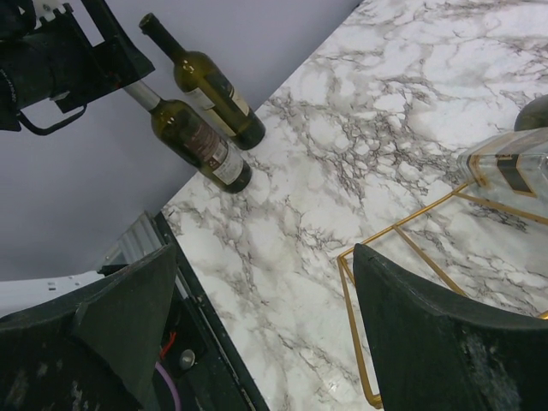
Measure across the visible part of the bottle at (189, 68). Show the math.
Actual size ≈ 29.1 cm
Edges: (141, 20), (261, 140)
Size in the image = √((261 - 141)² + (140 - 20)²) = 170 px
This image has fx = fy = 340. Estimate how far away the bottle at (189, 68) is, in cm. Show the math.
Depth = focal length × actual size / size in the image = 340 × 29.1 / 170 = 58.2 cm
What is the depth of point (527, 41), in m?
0.49
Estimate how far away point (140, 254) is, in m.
0.72
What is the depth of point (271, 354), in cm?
46.7
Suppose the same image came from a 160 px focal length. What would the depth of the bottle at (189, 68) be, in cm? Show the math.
Depth = focal length × actual size / size in the image = 160 × 29.1 / 170 = 27.4 cm
